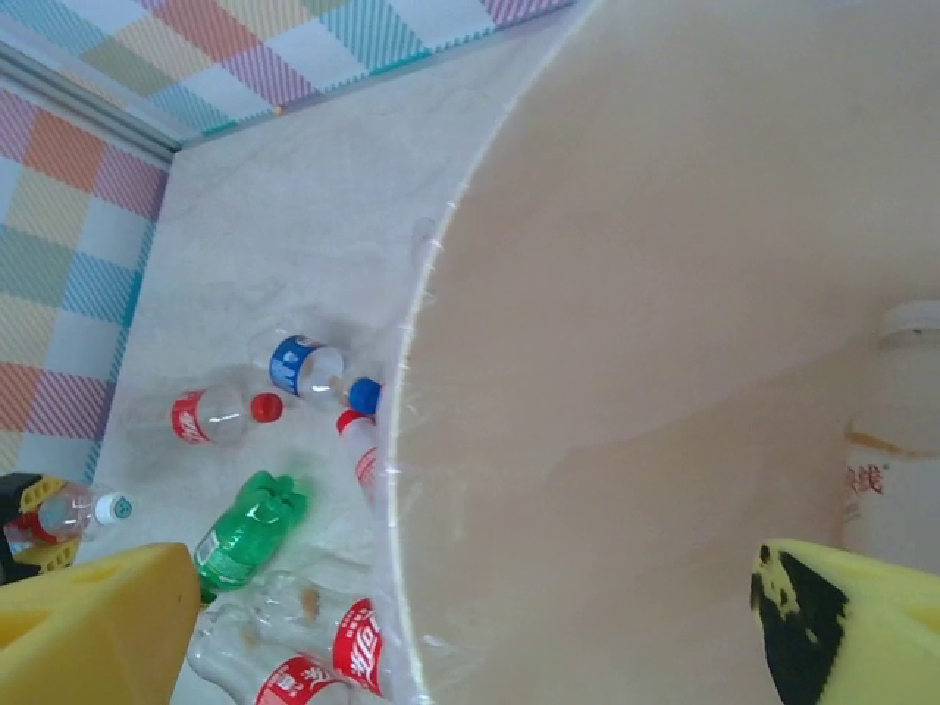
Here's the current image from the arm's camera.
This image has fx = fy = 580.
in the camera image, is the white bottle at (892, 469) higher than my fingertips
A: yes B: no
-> A
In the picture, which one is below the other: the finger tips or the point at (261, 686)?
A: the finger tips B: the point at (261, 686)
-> B
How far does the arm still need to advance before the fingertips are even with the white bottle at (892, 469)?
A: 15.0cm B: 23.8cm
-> A
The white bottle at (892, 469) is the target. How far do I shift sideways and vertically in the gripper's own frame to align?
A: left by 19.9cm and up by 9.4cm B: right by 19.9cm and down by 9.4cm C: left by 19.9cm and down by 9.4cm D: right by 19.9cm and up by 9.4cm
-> B
